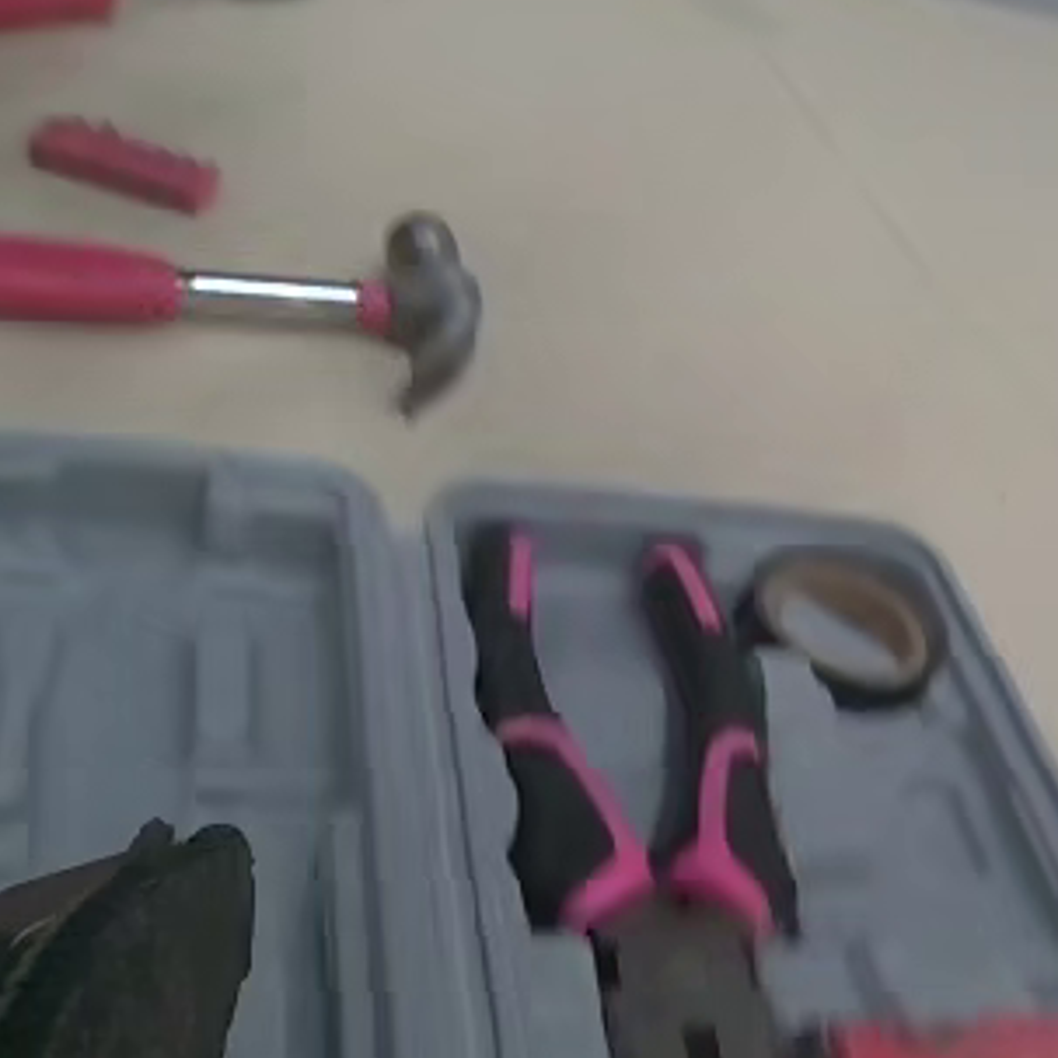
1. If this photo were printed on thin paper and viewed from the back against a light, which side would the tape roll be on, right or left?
left
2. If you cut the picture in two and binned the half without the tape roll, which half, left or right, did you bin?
left
